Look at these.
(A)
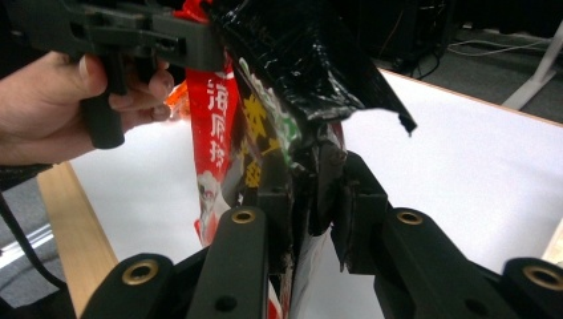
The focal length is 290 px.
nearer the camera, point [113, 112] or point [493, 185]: point [113, 112]
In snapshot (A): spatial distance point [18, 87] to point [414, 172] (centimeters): 37.1
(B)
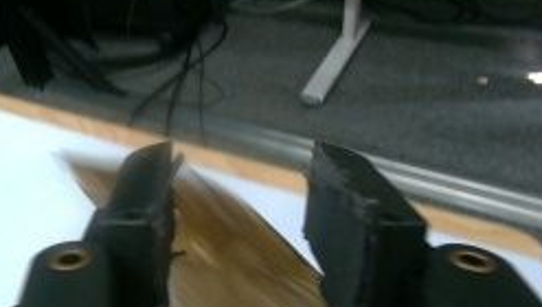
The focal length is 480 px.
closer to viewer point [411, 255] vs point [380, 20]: point [411, 255]
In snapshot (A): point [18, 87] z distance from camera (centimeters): 18.1
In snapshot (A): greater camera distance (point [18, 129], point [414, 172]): point [414, 172]
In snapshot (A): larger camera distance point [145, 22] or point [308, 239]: point [145, 22]
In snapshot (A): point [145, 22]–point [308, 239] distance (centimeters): 14.0
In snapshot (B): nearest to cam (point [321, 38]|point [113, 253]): point [113, 253]
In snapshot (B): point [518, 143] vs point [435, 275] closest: point [435, 275]
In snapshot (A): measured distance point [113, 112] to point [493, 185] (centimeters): 38.0
